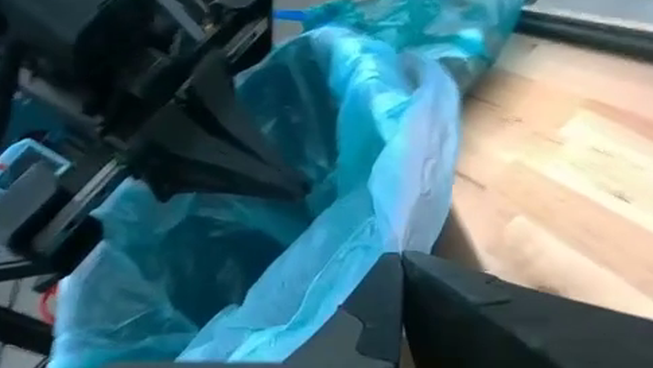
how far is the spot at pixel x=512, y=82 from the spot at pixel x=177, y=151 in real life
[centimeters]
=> I get 39 cm.
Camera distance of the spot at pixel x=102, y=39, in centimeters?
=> Somewhere near 19 cm.
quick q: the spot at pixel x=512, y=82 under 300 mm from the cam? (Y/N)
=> N.
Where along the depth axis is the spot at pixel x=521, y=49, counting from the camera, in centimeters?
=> 49 cm, roughly.
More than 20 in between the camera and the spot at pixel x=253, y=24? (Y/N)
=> N.
